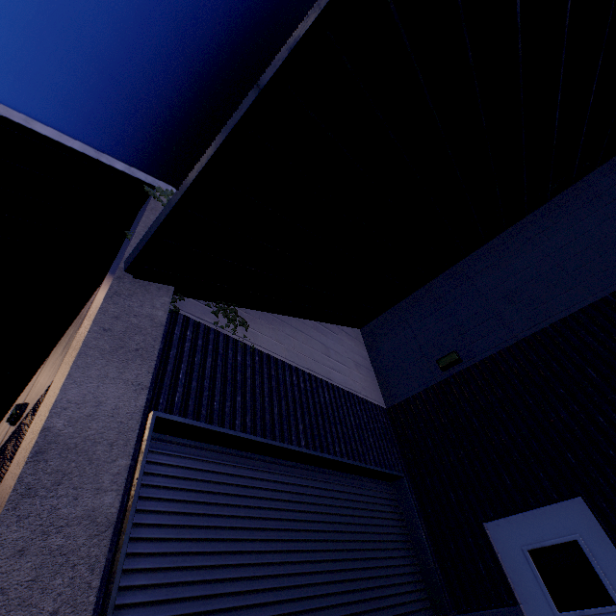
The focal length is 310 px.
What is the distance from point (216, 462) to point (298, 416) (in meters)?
1.56

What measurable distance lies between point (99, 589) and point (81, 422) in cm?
118

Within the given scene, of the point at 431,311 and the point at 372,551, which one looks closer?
the point at 372,551

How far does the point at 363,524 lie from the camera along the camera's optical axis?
188 inches

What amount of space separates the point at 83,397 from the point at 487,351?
263 inches

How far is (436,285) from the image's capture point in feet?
25.8

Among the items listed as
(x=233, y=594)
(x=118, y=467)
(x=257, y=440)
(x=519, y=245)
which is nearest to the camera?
(x=118, y=467)

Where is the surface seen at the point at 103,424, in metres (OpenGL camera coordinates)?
(-1.74, -1.00, -2.63)

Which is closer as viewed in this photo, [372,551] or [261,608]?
[261,608]

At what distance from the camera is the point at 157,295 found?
3887mm

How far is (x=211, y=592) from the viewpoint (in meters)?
2.83

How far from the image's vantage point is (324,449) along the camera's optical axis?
485 centimetres

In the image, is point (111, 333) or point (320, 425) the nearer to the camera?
point (111, 333)

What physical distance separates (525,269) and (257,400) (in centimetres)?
609

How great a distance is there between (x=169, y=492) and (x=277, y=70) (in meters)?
4.00

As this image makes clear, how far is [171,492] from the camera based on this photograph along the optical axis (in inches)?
121

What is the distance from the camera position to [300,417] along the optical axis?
191 inches

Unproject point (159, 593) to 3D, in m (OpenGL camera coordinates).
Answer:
(-1.24, -2.37, -2.56)

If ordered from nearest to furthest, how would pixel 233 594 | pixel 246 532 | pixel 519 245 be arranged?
pixel 233 594
pixel 246 532
pixel 519 245

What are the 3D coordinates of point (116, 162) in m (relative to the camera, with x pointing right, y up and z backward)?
(-3.05, 2.33, -4.92)

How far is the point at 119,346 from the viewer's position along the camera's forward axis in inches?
123

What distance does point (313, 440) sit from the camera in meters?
4.77

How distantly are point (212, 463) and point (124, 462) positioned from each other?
117 centimetres
